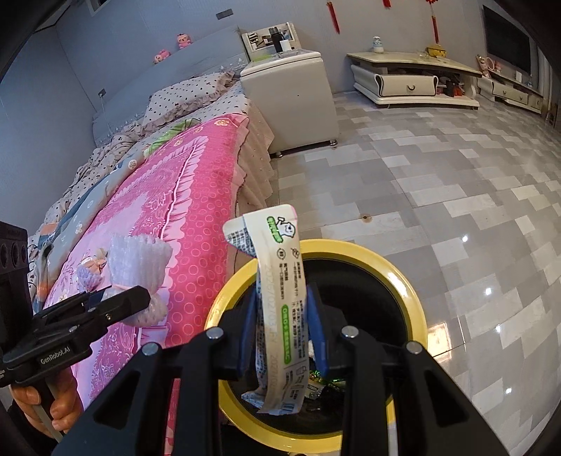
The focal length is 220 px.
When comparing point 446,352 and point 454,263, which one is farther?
point 454,263

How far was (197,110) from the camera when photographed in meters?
1.27

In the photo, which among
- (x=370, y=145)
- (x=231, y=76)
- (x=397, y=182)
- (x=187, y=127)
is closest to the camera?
(x=187, y=127)

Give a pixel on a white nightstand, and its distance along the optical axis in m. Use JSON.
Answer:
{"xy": [291, 91], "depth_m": 0.955}

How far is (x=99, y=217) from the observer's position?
0.60m

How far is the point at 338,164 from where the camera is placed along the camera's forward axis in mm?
1117

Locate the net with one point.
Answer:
(137, 270)

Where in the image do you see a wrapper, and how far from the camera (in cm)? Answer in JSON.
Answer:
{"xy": [281, 316], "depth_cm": 9.9}

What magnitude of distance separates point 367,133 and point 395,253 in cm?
94.0

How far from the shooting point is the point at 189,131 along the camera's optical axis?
0.68 m

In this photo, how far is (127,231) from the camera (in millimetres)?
411

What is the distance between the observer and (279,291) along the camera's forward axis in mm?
101

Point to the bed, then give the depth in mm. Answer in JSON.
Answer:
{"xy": [182, 218], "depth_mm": 355}

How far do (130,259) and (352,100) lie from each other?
7.181ft

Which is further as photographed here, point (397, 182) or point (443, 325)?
point (397, 182)

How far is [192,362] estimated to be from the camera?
6.1cm

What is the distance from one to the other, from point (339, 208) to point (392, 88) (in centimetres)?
130.0

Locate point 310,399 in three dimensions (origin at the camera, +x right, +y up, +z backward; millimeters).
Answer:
(61, -325, -348)

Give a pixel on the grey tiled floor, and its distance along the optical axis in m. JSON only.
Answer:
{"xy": [438, 175], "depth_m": 0.868}

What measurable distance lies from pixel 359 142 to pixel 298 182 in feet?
1.72

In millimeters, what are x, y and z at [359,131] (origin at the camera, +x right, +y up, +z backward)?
(548, 742, -1280)

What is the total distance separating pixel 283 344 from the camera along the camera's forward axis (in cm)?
9.7

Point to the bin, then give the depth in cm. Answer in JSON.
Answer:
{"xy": [403, 281], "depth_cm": 22.6}
